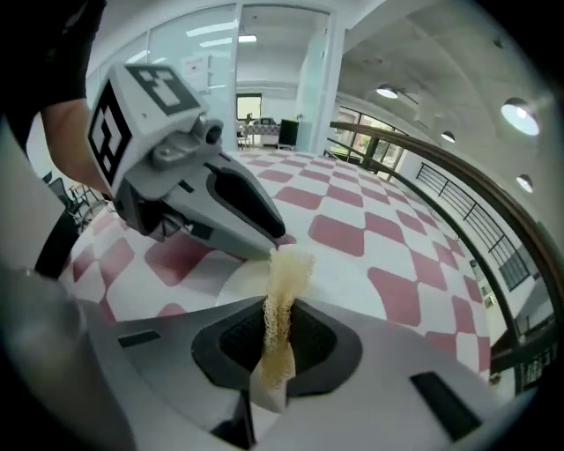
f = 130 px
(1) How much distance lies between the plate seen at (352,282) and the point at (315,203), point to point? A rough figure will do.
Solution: About 15 centimetres.
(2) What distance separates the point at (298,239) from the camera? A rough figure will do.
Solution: About 17 centimetres.
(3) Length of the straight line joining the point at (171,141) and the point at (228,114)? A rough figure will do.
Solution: About 144 centimetres.
